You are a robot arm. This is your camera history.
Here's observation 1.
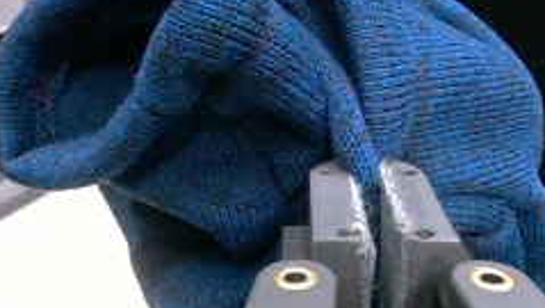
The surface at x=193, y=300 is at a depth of 120 mm.
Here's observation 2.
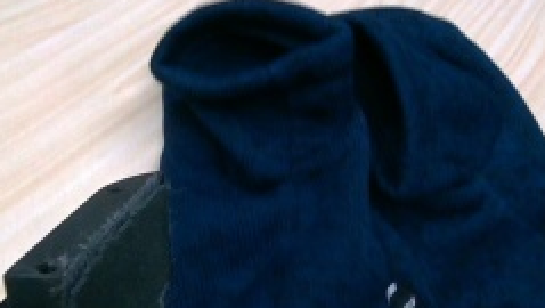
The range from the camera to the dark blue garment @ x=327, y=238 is 189 mm.
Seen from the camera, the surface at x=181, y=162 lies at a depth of 217 mm.
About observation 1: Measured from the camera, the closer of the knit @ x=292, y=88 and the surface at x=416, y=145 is the knit @ x=292, y=88.
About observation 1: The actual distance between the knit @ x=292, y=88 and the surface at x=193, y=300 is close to 57 mm.
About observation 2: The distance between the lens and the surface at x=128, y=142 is 244 mm.
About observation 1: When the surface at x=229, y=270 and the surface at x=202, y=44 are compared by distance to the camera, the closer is the surface at x=202, y=44.
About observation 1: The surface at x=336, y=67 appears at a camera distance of 109 mm.
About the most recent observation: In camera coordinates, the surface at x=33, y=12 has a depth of 305 mm.
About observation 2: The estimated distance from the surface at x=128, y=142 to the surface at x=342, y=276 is 125 mm.
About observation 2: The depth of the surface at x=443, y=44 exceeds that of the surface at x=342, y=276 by 69 mm.
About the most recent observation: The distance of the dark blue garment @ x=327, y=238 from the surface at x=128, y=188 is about 112 mm.
